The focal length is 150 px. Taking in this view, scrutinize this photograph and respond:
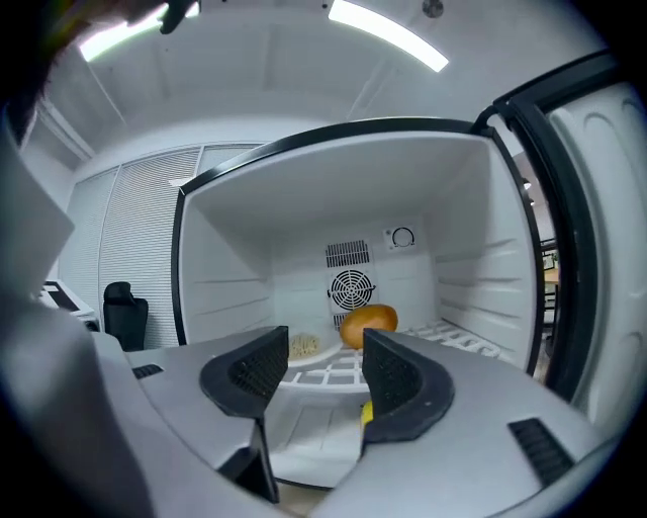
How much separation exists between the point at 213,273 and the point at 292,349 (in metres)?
0.158

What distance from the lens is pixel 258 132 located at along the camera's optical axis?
121.9cm

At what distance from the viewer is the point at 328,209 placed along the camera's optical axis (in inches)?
9.46

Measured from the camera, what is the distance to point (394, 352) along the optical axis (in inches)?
2.43

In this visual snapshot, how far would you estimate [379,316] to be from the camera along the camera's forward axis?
212 millimetres

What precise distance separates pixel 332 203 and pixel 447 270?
8.84 inches

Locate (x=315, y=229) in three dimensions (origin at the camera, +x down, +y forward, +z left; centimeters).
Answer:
(-5.7, 31.7, 1.9)

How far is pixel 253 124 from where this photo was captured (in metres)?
1.211

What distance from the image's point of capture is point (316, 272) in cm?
32.1

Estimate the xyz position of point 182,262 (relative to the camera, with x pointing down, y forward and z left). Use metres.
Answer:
(0.007, 0.140, 0.166)

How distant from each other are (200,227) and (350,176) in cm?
20.1

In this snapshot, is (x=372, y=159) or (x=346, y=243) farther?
(x=346, y=243)

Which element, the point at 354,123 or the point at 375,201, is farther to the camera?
the point at 375,201

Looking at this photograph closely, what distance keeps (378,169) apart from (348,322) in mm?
212

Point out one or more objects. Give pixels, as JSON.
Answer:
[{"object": "yellow scrap", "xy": [367, 411]}, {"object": "orange", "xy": [369, 325]}]

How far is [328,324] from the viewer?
11.98 inches

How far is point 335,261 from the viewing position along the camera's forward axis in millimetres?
316

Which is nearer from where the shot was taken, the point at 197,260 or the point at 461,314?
the point at 197,260
